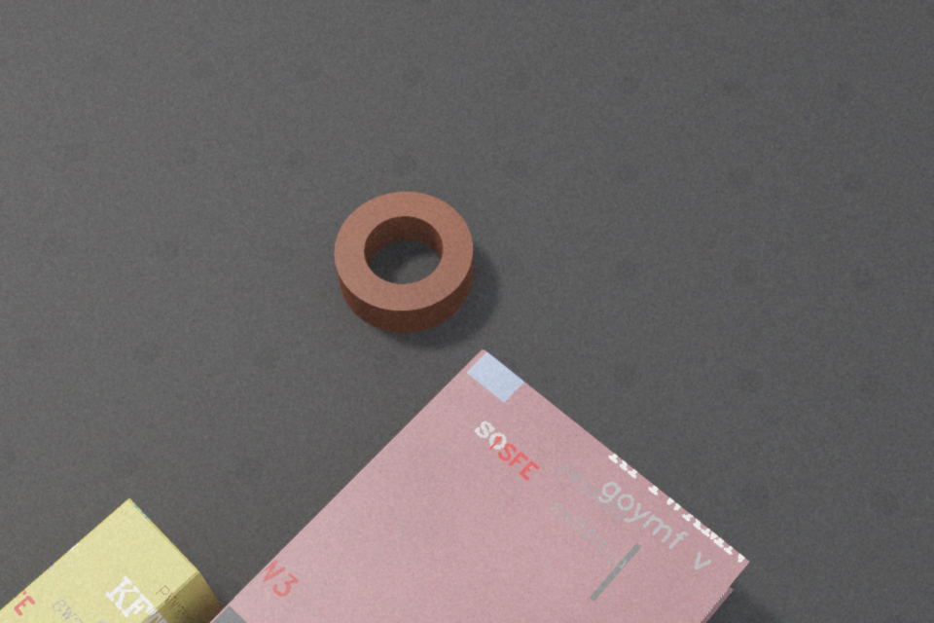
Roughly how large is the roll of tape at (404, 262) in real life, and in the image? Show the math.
Physical span ≈ 5.9 cm
Edge pixels: (404, 192), (404, 332)
Span in pixels = 332 - 192 = 140 px
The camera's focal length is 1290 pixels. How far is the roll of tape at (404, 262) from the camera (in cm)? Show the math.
Depth = focal length * physical span / span in pixels = 1290 * 5.9 / 140 = 54.4 cm
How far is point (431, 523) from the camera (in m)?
0.450
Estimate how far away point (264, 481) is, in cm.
49.5
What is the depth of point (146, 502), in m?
0.491
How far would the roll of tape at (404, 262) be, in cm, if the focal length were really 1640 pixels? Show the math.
Depth = focal length * physical span / span in pixels = 1640 * 5.9 / 140 = 69.1 cm
